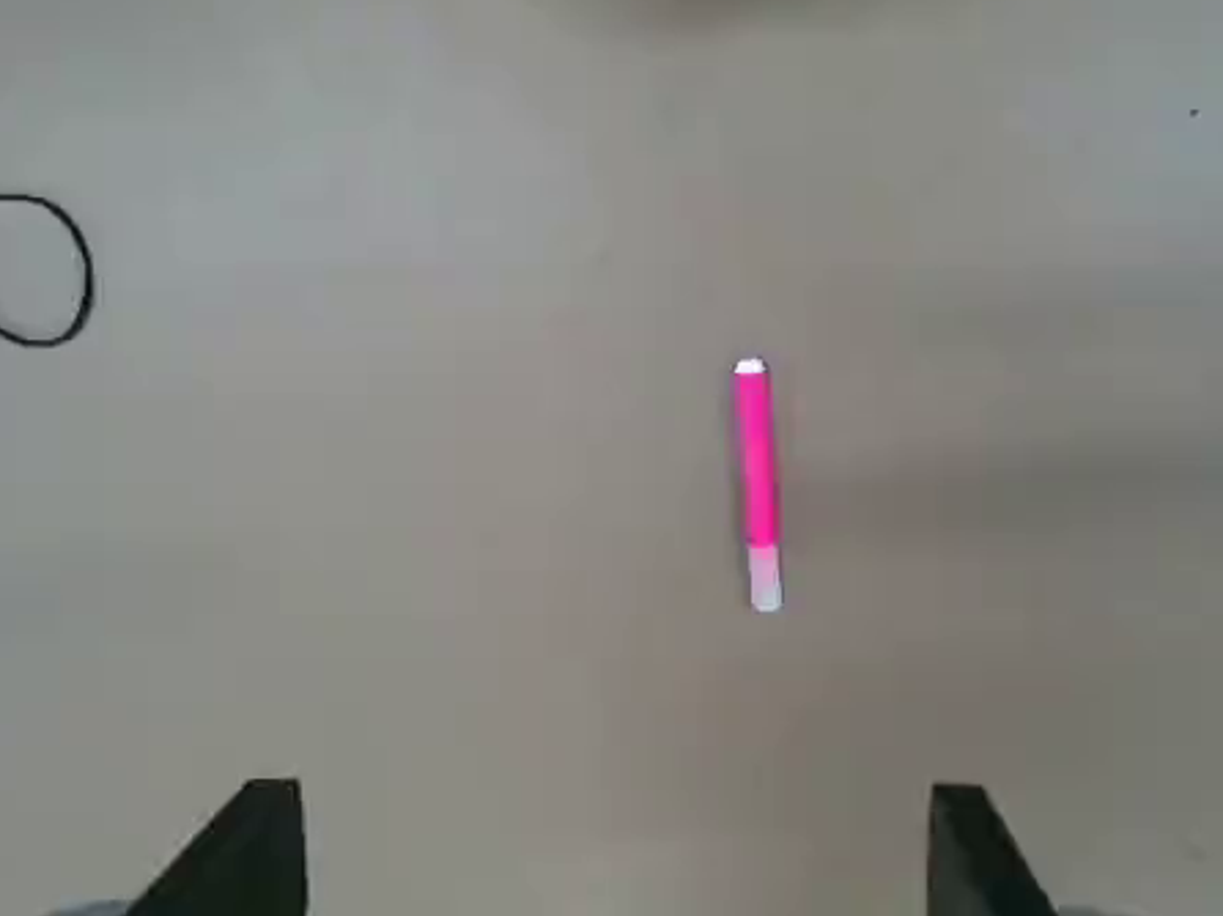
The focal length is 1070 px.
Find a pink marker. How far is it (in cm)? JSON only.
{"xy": [749, 371], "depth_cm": 54.3}
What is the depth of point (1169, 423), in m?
0.55
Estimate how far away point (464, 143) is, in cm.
52.9
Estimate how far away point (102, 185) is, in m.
0.54
